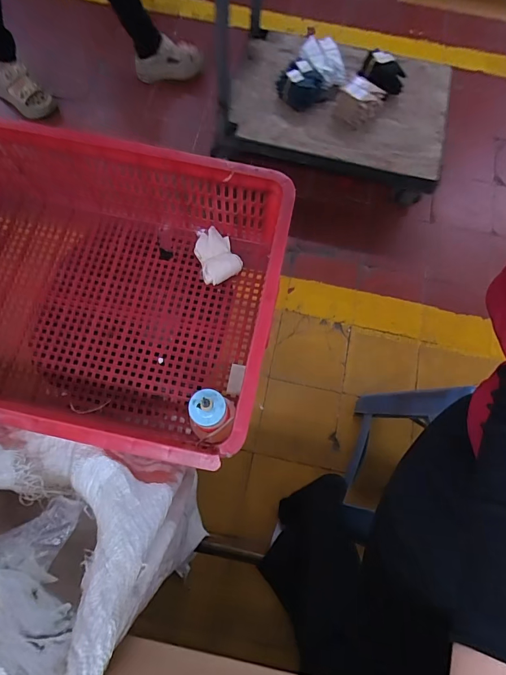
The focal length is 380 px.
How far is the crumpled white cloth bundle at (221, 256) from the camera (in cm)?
71.3
